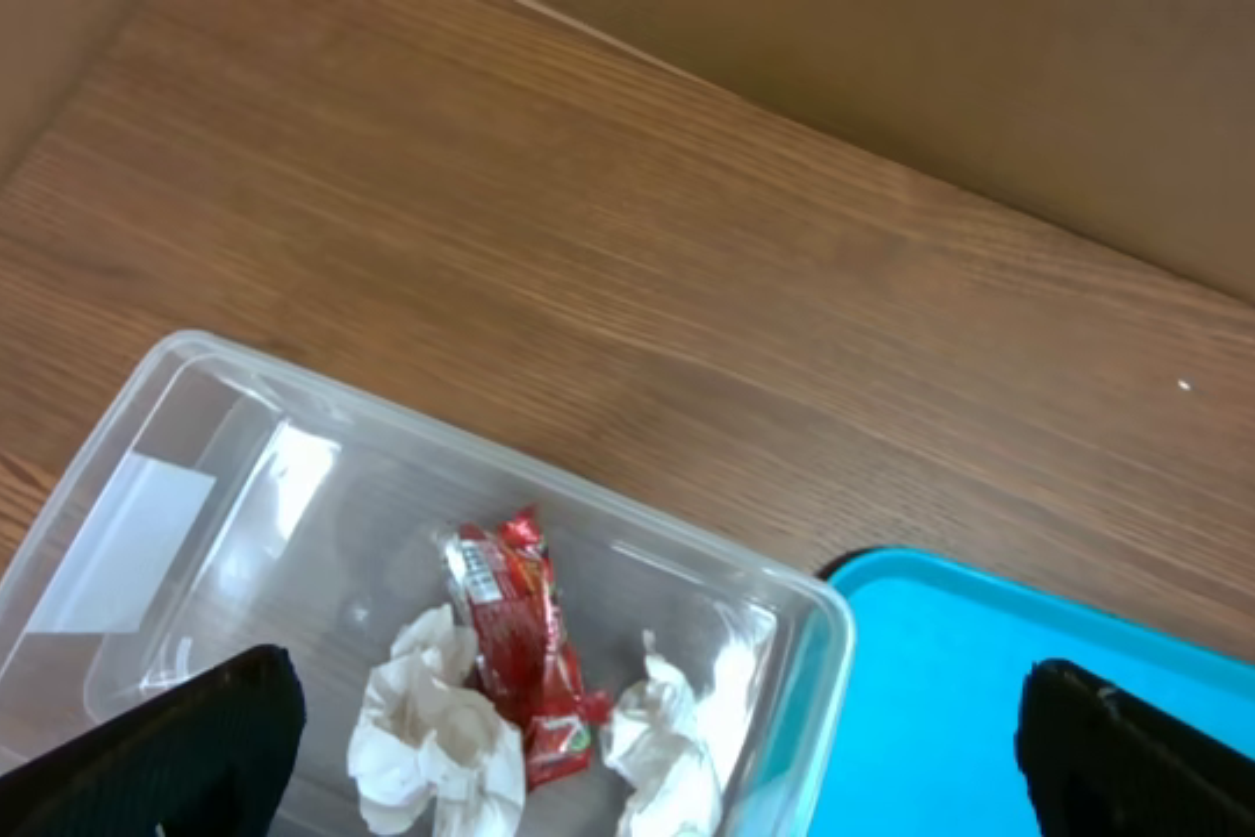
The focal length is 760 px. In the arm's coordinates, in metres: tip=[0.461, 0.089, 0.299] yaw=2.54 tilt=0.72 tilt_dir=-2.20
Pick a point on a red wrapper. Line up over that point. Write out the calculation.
Red wrapper: at (517, 652)
Spot straight below the gripper: (644, 639)
Gap right in the picture ~ -0.059 m
Gap up in the picture ~ -0.006 m
Picture right, in the arm's axes = (cos(yaw), sin(yaw)) = (cos(2.54), sin(2.54)) = (-0.824, 0.566)
Picture up, in the arm's axes = (-sin(yaw), cos(yaw)) = (-0.566, -0.824)
Move = gap right * picture right + gap up * picture up = -0.059 * (-0.824, 0.566) + (-0.006) * (-0.566, -0.824) = (0.052, -0.028) m
New position = tip + move = (0.461, 0.089) + (0.052, -0.028) = (0.513, 0.061) m
Length of the move = sqrt(0.052**2 + (-0.028)**2) = 0.059 m
Already lined up (within 0.02 m)? 0.059 >= 0.02, so no
